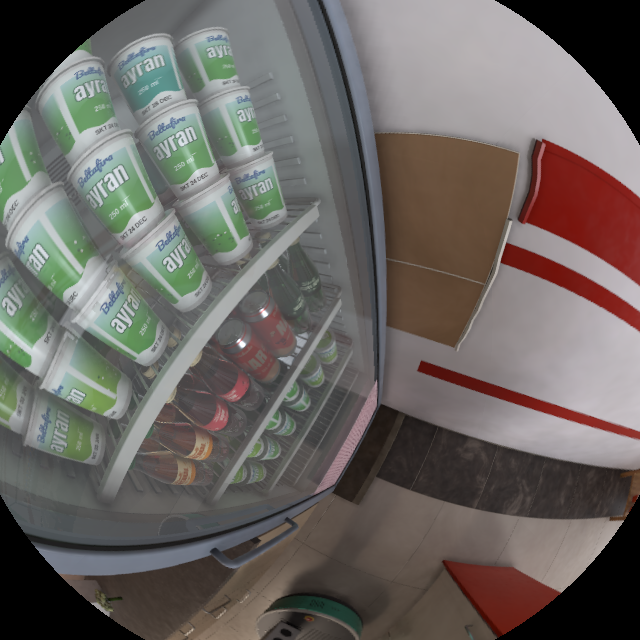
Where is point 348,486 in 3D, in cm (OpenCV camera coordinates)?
(16.1, 93.9, 98.5)

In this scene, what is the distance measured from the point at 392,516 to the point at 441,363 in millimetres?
988

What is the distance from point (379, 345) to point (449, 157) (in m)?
0.472

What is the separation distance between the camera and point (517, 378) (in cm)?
42.5

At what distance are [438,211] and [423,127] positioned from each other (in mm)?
127

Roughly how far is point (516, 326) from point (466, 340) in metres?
0.138

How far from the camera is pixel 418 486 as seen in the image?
2.939 ft

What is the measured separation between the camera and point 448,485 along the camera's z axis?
84.2 centimetres

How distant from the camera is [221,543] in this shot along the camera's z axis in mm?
168

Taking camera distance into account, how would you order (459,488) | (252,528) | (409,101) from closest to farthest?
(409,101) < (252,528) < (459,488)

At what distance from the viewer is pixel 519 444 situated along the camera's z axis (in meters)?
0.728

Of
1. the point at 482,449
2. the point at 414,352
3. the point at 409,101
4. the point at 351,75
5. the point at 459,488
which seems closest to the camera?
the point at 351,75

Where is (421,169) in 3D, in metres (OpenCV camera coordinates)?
(0.139, -0.206, 0.229)

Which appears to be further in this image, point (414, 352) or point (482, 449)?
point (482, 449)

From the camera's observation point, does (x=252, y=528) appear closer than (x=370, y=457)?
Yes

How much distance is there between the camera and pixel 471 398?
641 mm

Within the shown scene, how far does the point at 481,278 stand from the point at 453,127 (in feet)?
0.816

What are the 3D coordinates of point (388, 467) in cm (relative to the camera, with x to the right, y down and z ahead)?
(39.0, 84.0, 101.4)

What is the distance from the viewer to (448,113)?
0.482 ft

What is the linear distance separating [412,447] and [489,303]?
1069mm

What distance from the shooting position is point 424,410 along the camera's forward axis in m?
0.976

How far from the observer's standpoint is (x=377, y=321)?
1.600 feet

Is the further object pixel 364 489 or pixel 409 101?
pixel 364 489
